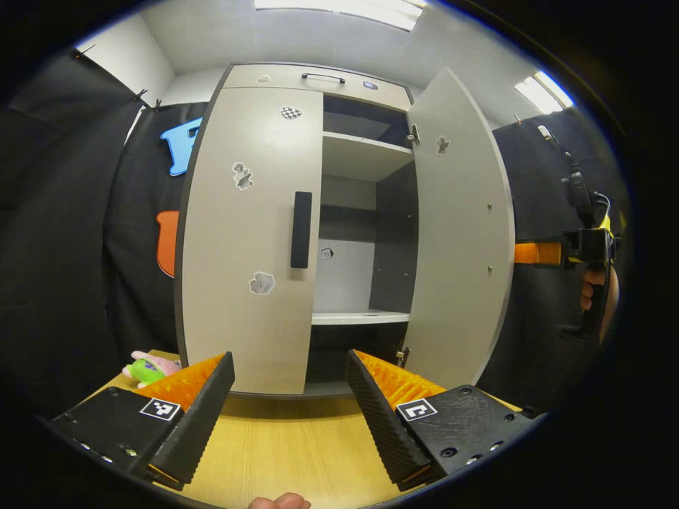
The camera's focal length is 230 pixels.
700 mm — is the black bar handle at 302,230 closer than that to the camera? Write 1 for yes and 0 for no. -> 1
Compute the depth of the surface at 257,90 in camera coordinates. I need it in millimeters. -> 348 mm
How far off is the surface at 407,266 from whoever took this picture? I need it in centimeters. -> 54 cm
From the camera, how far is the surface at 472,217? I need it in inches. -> 13 in
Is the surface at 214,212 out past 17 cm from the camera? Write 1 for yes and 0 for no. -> 1
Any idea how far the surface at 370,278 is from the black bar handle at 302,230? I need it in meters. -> 0.45 m
